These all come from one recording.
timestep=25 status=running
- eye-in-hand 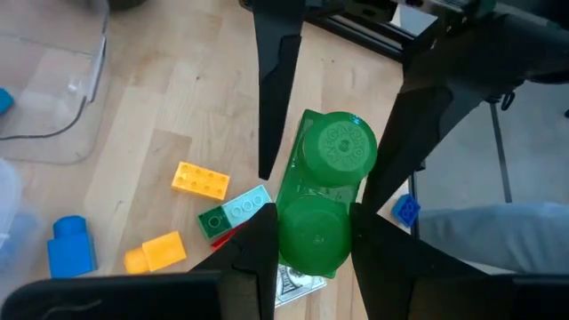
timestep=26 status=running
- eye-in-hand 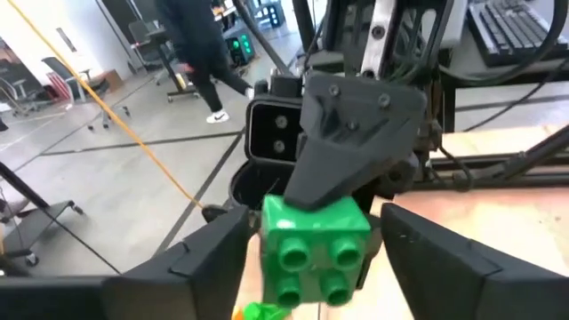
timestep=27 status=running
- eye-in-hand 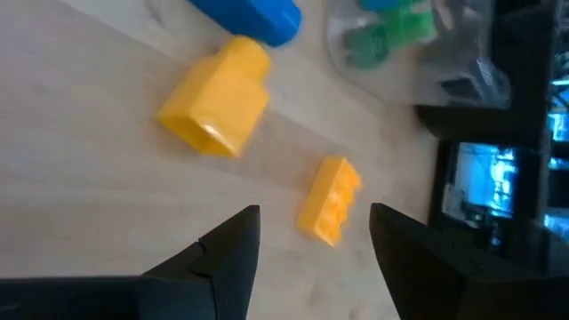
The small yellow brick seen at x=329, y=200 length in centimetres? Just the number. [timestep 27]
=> 6.7
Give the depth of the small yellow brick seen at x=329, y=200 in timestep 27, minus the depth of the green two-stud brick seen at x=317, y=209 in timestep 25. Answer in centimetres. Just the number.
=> 11.8
